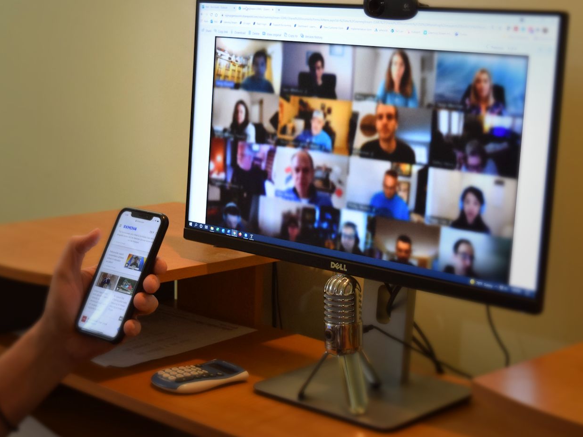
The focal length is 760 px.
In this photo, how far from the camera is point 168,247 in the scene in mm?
1139

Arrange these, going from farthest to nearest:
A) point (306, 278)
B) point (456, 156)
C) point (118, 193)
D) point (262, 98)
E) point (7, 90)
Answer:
point (7, 90) > point (118, 193) > point (306, 278) > point (262, 98) > point (456, 156)

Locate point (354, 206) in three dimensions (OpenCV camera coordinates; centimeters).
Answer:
(7, -1, 89)

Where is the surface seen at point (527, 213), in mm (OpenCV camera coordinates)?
(237, -5, 763)

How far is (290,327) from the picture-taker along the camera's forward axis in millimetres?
1266

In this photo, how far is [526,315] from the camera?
1.01 m

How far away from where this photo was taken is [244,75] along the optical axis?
3.23 feet

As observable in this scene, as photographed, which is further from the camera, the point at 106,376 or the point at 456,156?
the point at 106,376

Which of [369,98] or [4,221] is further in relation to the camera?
[4,221]

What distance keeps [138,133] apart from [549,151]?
40.2 inches

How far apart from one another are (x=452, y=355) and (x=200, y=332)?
0.38 m

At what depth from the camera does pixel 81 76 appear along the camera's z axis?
1.73 metres

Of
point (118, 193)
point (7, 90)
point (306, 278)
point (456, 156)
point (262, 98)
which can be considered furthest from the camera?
point (7, 90)

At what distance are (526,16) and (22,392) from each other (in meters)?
0.73

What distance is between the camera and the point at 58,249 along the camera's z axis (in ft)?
3.71

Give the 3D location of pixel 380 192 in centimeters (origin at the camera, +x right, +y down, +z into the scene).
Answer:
(10, -3, 86)

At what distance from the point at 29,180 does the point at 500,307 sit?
1472 millimetres

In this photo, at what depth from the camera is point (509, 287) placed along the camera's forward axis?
0.78 m

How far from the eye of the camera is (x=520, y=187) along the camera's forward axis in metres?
0.77

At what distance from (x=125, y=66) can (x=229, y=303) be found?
0.64 m

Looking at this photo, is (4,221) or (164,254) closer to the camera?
(164,254)

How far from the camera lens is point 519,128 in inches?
30.0

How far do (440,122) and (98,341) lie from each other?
528 millimetres
